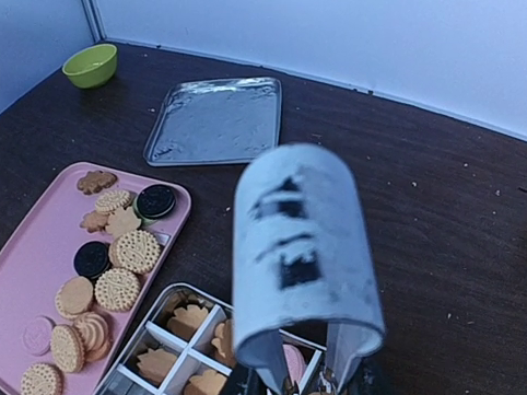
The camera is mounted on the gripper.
1. how far do the fingers have to go forward to get to the pink tray at pixel (32, 266)
210mm.
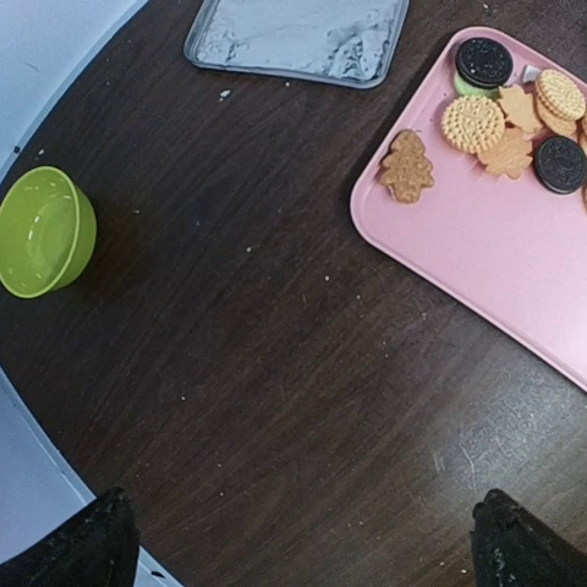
2. how far do the fingers have to go forward to get to the lime-green bowl at pixel (47, 223)
273mm.
